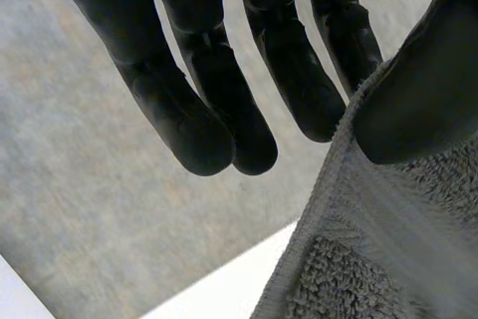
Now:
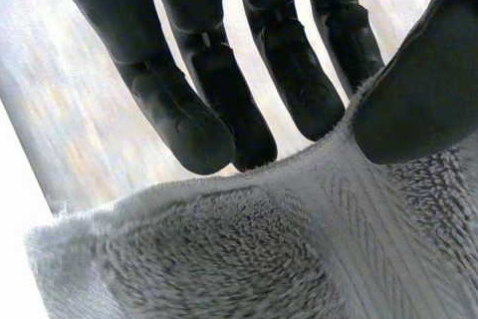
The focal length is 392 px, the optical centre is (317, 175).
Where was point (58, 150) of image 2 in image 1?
out of view
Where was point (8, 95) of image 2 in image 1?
out of view
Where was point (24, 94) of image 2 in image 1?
out of view
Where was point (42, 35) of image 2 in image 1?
out of view
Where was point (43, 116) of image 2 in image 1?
out of view
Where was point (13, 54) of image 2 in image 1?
out of view
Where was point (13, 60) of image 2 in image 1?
out of view
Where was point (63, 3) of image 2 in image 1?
out of view
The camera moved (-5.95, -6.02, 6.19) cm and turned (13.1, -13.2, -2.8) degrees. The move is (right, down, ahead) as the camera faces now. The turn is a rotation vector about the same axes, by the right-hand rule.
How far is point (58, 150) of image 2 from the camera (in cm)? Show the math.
Match in image 1: out of view, so can't triangulate
Depth by eye ≈ 60.2 cm
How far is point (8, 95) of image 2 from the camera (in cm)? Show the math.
Match in image 1: out of view, so can't triangulate
Depth by eye ≈ 60.5 cm
